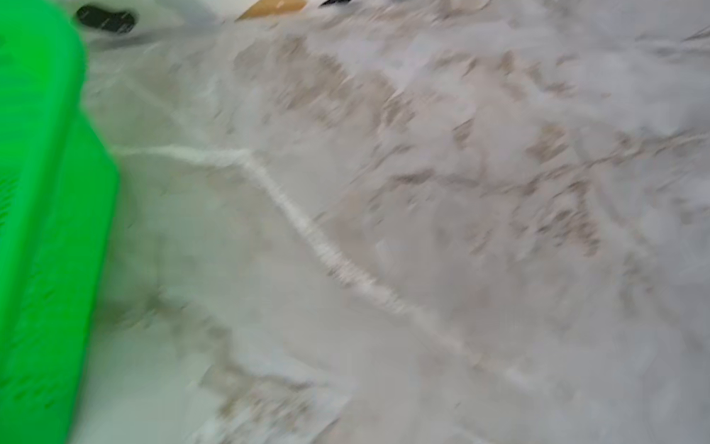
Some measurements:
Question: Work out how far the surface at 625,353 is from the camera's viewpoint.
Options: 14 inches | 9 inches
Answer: 9 inches

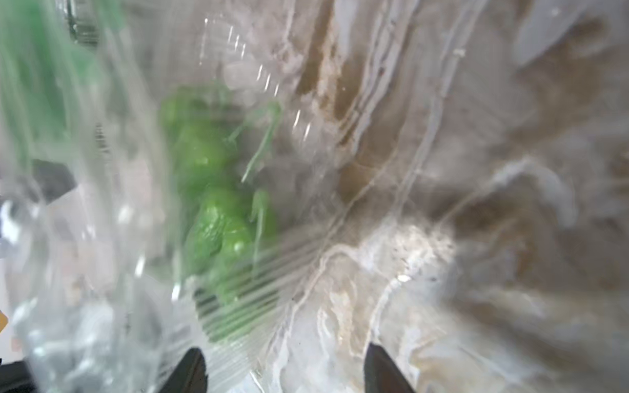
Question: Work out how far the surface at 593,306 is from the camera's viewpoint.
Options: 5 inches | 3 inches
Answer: 3 inches

